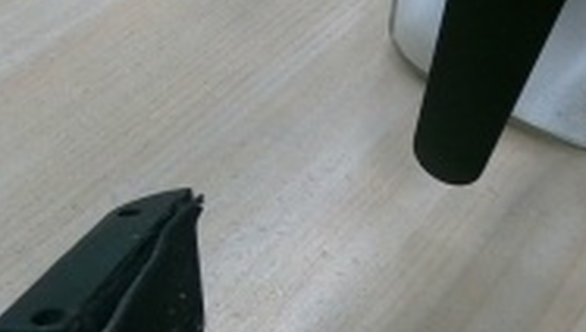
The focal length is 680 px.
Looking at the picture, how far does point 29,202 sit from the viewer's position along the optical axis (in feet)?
0.509

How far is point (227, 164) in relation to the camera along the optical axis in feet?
0.528

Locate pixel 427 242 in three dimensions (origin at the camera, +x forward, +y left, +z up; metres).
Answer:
(0.149, -0.030, -0.017)

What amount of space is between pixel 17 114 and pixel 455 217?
4.12 inches

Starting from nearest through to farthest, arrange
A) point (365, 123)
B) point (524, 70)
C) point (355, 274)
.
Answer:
1. point (524, 70)
2. point (355, 274)
3. point (365, 123)

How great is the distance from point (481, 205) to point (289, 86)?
0.186 ft

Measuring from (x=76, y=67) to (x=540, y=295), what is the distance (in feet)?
0.405

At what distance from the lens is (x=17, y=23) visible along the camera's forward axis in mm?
185

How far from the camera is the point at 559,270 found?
14.4 centimetres

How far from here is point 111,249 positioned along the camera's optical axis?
0.263 ft

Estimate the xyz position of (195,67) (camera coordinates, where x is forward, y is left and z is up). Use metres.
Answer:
(0.177, 0.024, 0.025)

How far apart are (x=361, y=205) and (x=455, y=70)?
0.046 metres

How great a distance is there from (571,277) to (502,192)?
0.025 m

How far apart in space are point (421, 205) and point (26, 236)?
0.085m

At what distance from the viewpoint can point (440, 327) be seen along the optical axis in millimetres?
137

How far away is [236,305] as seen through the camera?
141mm

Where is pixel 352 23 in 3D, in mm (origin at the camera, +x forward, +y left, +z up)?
(187, -17, 39)

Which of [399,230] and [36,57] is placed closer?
[399,230]

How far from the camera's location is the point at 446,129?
0.422 ft

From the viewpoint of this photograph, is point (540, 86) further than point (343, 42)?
No

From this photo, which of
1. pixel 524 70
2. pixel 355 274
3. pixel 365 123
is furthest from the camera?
pixel 365 123

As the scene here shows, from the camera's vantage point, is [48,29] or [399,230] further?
[48,29]

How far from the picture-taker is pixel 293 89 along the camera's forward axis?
0.173 m
